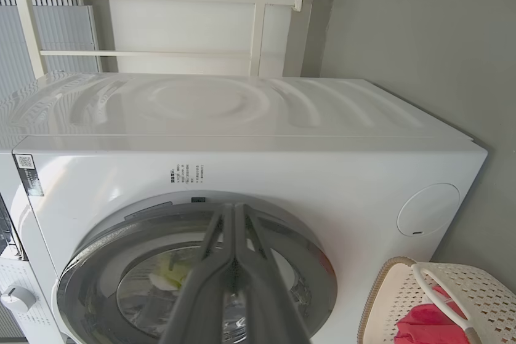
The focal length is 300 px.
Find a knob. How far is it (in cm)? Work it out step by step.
Location: (18, 298)
Endpoints: (7, 289), (28, 310)
Apparent span = sqrt((28 - 7)^2 + (310 - 289)^2) = 30 px
Physical span ≈ 4.7 cm
Depth = focal length * physical span / apparent span = 300 * 4.7 / 30 = 47.0 cm
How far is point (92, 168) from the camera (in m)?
0.37
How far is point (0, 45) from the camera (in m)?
1.06
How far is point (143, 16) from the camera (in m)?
1.05
